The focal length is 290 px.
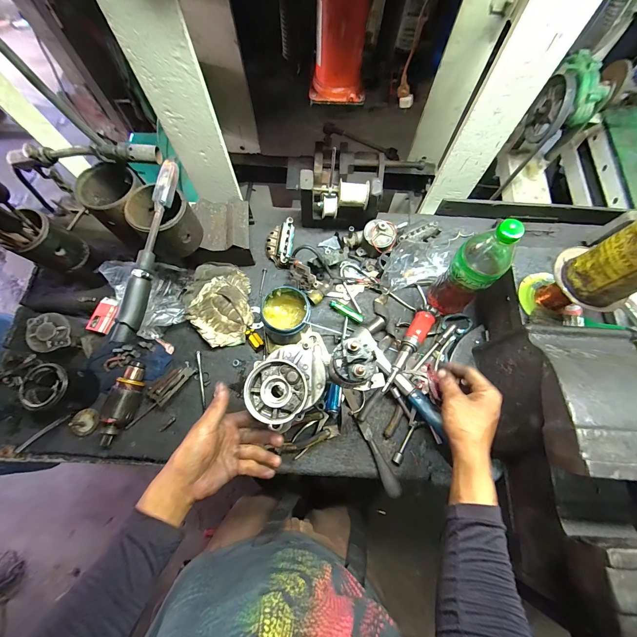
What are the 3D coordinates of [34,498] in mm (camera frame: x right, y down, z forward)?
(-1212, 769, 1233)

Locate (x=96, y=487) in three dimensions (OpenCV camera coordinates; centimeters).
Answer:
(-99.0, 75.3, 129.1)

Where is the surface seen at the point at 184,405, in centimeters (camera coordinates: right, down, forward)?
(-26.8, 17.5, 57.9)

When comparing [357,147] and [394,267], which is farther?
[357,147]

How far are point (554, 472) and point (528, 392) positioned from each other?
0.360ft

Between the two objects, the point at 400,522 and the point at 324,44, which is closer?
the point at 324,44

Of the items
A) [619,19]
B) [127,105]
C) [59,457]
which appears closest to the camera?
[59,457]

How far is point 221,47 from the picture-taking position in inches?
29.52

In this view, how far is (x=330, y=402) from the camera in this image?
534mm

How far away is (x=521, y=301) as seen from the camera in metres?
0.475

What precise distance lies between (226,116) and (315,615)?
1167 mm

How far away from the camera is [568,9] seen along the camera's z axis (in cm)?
43.2

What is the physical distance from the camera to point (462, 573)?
315mm

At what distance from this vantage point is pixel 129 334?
0.374 meters

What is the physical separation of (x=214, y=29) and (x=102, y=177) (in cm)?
55.9

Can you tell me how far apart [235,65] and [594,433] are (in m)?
1.077

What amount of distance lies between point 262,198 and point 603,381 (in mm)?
1237

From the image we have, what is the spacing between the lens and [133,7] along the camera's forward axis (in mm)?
456

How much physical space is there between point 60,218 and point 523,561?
1.128 m

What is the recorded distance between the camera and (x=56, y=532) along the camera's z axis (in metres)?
1.238

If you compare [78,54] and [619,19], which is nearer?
[619,19]

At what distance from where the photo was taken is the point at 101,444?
526mm

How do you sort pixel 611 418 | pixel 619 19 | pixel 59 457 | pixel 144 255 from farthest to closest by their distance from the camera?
1. pixel 619 19
2. pixel 59 457
3. pixel 144 255
4. pixel 611 418
